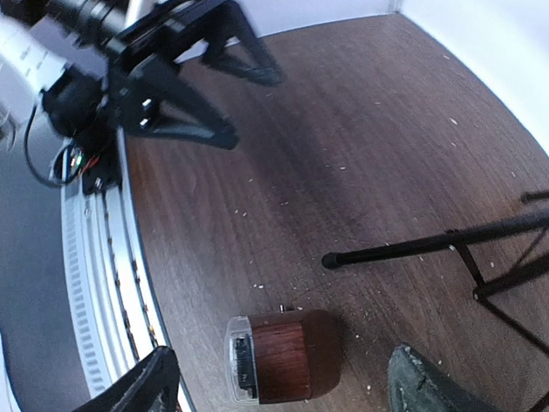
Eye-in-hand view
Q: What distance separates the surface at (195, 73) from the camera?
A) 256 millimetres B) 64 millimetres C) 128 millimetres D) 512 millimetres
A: D
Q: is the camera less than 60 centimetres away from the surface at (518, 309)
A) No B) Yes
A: B
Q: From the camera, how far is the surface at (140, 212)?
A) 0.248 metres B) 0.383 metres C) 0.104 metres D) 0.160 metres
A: B
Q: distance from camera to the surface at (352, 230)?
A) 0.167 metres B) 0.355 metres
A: B
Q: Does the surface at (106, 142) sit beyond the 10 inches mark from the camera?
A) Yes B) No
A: A
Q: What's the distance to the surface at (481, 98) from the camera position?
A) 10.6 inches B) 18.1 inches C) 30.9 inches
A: B
